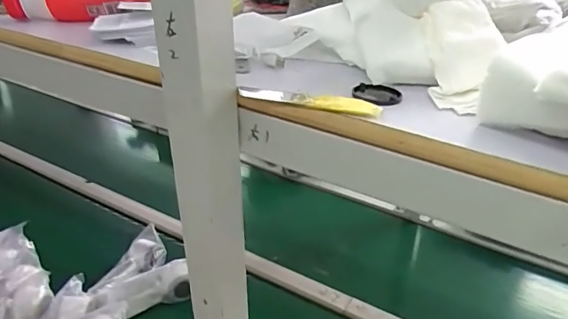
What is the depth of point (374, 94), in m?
0.356
